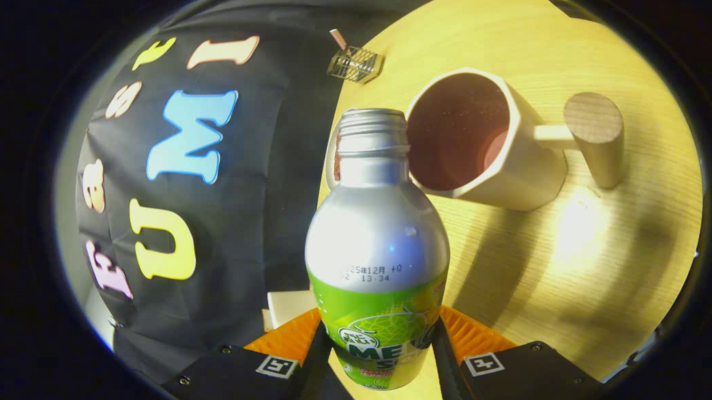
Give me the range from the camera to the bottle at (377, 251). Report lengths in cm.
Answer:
7.5 centimetres.
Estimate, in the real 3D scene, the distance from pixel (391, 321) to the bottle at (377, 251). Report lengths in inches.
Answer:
1.5 inches.
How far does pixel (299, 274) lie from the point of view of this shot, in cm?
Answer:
76.5 centimetres.
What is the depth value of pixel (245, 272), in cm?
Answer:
68.8 centimetres.
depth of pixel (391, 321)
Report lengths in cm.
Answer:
7.9 centimetres.
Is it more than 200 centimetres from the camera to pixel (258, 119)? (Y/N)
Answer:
N.
